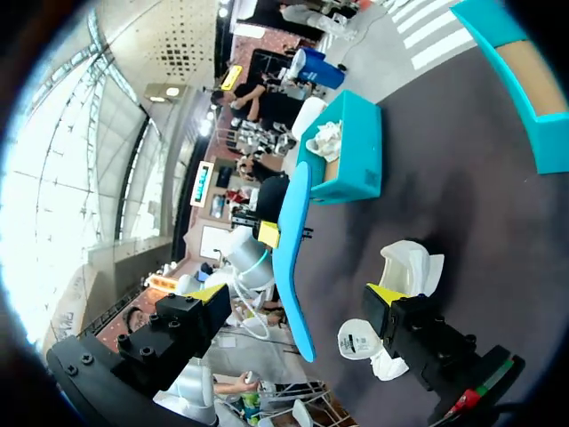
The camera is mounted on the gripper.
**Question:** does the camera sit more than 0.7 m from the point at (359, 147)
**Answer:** No

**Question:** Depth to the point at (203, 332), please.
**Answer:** 0.07 m

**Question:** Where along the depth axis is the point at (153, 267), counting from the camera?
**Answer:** 5.11 m

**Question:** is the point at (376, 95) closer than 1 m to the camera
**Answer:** No

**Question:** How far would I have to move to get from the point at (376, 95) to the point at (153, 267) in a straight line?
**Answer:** 7.64 m

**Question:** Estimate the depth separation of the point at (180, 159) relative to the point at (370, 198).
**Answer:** 5.34 m

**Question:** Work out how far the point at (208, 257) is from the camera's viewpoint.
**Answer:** 6.56 m

